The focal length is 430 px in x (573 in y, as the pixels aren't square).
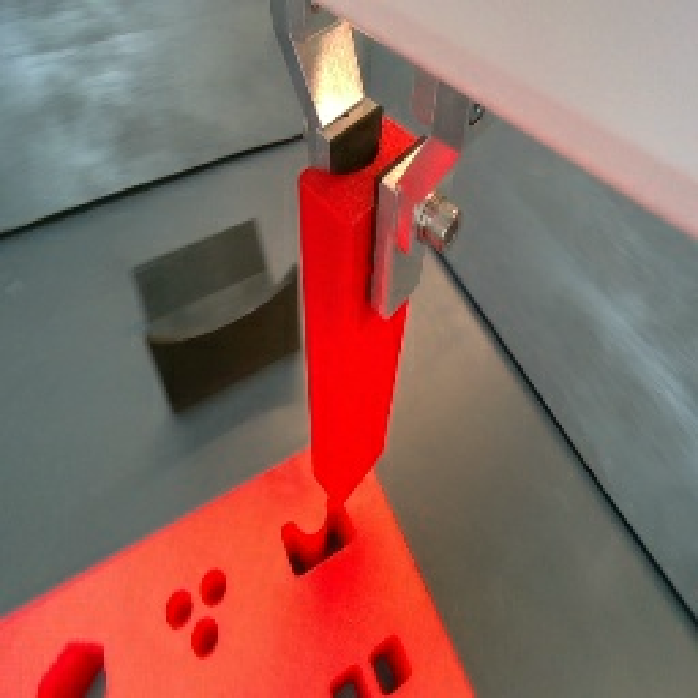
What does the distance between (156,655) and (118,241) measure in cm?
32.7

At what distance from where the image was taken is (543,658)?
282mm

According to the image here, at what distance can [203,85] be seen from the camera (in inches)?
19.12

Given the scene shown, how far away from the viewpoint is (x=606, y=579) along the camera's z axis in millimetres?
308

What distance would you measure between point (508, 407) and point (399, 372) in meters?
0.097

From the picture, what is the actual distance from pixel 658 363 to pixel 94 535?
0.430 meters

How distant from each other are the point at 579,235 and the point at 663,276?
0.068 metres

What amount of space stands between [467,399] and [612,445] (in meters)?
0.113

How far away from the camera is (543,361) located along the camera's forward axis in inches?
14.72

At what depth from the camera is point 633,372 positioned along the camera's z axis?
0.332 metres

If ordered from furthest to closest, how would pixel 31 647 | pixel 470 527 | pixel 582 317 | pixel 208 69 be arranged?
pixel 208 69 > pixel 582 317 > pixel 470 527 > pixel 31 647

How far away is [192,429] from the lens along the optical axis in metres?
0.347

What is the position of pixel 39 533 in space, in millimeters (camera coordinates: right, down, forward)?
(-216, 97, 302)

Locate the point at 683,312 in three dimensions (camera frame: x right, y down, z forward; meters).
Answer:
(0.258, -0.022, 0.318)

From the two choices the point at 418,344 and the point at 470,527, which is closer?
the point at 470,527

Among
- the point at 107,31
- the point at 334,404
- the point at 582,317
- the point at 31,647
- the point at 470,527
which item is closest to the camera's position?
the point at 334,404

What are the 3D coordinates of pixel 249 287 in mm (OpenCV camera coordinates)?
(-88, -46, 412)

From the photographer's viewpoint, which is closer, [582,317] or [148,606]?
[148,606]

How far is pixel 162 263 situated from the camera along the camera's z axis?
0.384 metres

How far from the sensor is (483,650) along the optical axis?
0.927 ft

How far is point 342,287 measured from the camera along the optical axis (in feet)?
0.446

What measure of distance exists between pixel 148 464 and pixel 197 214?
22.5cm

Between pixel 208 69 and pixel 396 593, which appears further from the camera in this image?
pixel 208 69
